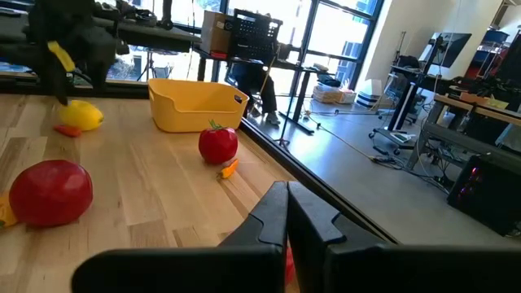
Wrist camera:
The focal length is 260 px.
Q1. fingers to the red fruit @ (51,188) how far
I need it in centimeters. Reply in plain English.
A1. Distance is 25.9 centimetres.

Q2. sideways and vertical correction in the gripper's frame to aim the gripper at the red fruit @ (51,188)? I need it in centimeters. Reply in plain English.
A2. Move 21.6 centimetres to the left and 6.9 centimetres down.

